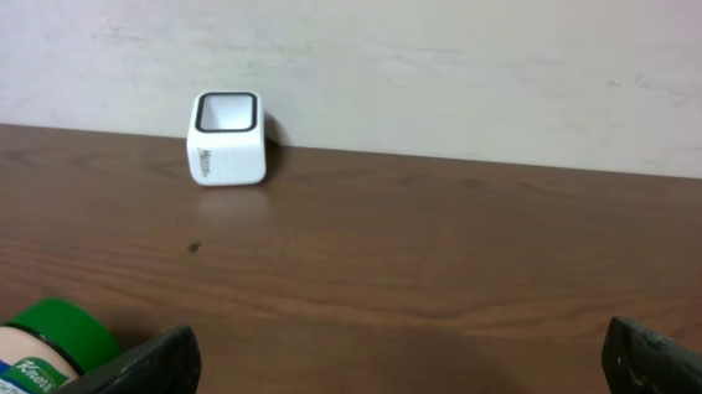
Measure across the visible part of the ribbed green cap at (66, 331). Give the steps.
Real size ~ 2.2 cm
Edge pixels: (58, 345), (81, 309)
Apparent size = sqrt((81 - 58)**2 + (345 - 309)**2) = 43 px
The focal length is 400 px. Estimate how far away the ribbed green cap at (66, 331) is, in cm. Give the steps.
Distance from the camera = focal length * real size / apparent size = 400 * 2.2 / 43 = 20.5 cm
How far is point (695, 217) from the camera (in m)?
0.501
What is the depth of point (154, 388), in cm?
8.0
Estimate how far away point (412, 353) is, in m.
0.298
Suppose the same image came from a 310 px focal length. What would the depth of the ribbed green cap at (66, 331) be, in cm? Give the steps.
Distance from the camera = focal length * real size / apparent size = 310 * 2.2 / 43 = 15.9 cm
